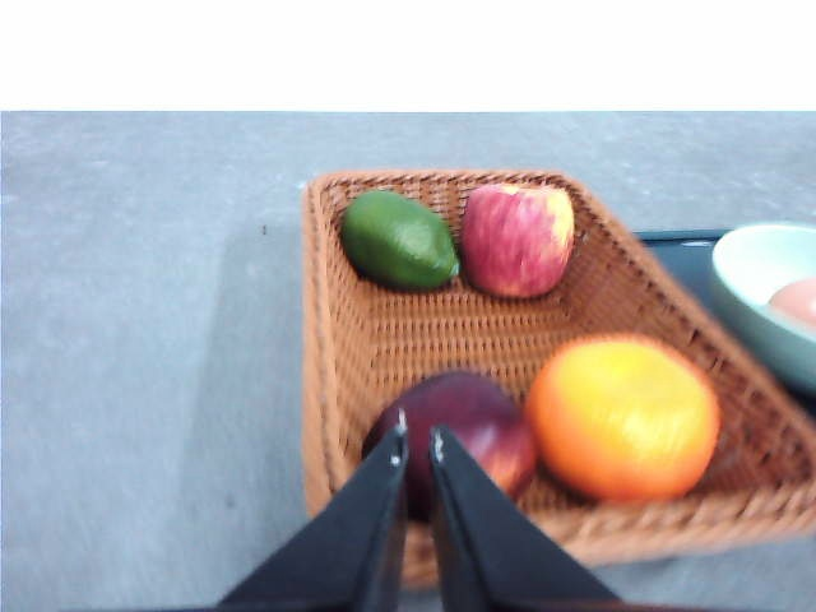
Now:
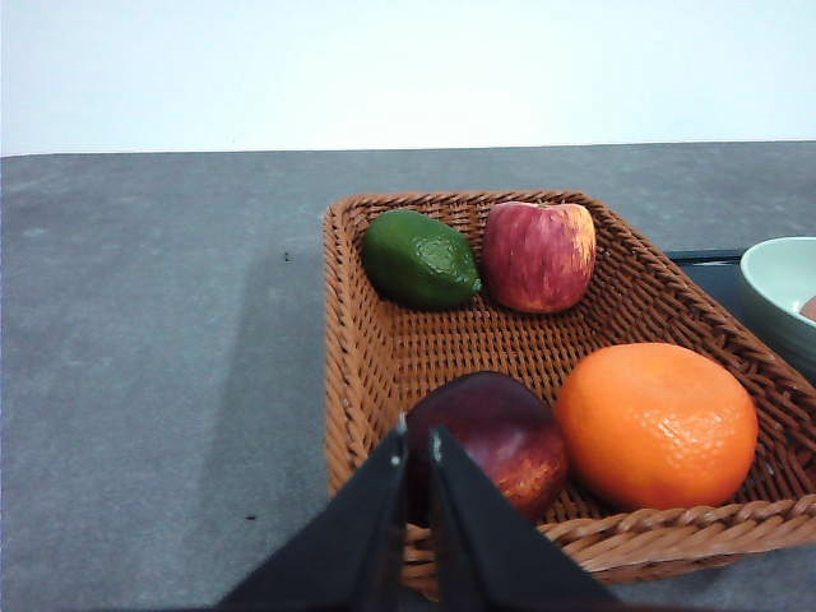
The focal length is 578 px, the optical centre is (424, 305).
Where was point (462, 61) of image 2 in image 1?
[446, 22]
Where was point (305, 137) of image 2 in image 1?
[283, 97]
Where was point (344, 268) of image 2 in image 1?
[323, 256]
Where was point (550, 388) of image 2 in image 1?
[524, 374]
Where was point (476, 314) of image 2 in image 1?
[454, 297]
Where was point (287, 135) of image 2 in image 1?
[265, 96]
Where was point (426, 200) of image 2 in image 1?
[406, 179]
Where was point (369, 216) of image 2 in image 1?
[348, 194]
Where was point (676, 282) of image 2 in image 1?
[647, 275]
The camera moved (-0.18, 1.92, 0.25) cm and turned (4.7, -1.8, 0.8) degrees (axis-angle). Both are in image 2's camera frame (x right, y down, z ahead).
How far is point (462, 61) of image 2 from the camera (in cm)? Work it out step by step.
Match in image 1: (446, 22)
Lens distortion: small
Corrected for the turn = (446, 22) rotated by (-4.7, 1.8, -0.8) degrees = (460, 78)
Parallax in y = 78 - 61 = 17 px
Pixels from centre = 78 - 305 = -227 px
Depth = (focal length × move down - pixels from centre × move ahead) / parallax = (578 × 1.92 - (-227) × 0.25) / 17 = (1109.76 - (-56.75)) / 17 = 1166.51 / 17 = 68.6 cm
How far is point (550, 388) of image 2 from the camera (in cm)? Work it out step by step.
Match in image 1: (524, 374)
Lens distortion: small
Corrected for the turn = (524, 374) rotated by (-4.7, 1.8, -0.8) degrees = (546, 422)
Parallax in y = 422 - 388 = 34 px
Pixels from centre = 422 - 305 = 117 px
Depth = (focal length × move down - pixels from centre × move ahead) / parallax = (578 × 1.92 - 117 × 0.25) / 34 = (1109.76 - 29.25) / 34 = 1080.51 / 34 = 31.8 cm
